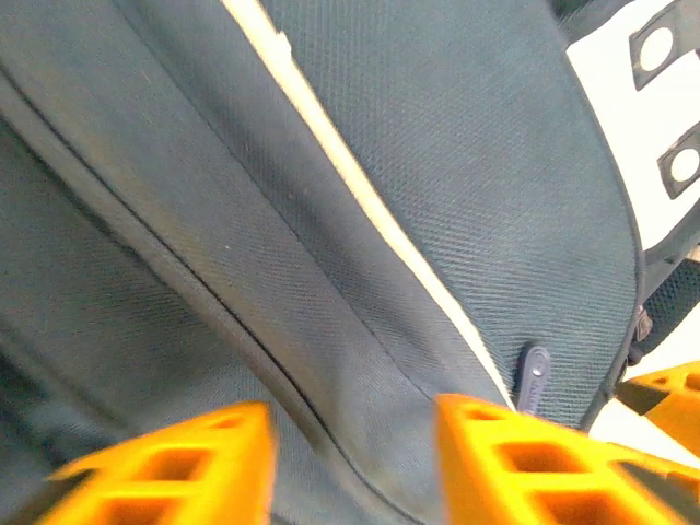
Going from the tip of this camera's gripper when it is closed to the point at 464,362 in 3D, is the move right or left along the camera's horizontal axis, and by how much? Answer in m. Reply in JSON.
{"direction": "right", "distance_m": 0.033}

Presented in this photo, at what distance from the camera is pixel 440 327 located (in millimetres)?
115

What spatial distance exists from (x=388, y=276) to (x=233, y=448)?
0.054m

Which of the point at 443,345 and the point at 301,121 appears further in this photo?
the point at 443,345

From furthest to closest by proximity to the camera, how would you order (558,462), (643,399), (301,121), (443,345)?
(643,399)
(443,345)
(301,121)
(558,462)

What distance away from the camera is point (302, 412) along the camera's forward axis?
99mm

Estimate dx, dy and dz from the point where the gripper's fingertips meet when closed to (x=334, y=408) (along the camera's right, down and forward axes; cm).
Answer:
(-0.4, 0.2, 0.9)

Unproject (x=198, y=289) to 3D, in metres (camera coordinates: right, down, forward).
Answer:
(-0.029, 0.006, 0.085)

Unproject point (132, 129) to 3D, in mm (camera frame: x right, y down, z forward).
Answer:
(-39, -24, 78)

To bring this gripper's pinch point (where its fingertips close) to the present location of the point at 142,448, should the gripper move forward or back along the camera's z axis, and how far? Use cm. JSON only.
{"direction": "back", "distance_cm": 2.4}

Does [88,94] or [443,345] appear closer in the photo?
[88,94]

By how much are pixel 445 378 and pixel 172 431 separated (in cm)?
7.4

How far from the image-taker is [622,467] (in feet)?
0.201

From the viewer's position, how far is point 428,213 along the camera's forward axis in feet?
0.383

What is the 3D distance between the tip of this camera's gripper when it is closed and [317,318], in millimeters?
22

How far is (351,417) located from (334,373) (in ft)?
0.042

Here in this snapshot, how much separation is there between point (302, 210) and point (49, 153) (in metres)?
0.048

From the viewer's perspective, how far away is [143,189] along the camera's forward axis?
7.9 cm

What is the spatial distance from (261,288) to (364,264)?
0.026m

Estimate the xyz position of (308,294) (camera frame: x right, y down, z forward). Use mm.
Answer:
(-8, 8, 98)

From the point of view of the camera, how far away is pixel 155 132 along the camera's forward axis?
8.0cm

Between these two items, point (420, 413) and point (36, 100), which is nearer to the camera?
point (36, 100)

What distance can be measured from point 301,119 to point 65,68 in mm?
43

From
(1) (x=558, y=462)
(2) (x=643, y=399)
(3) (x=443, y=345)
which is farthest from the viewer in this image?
(2) (x=643, y=399)

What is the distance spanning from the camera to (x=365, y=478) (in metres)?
0.109

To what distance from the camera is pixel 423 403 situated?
0.120m

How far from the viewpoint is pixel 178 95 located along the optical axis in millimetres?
82
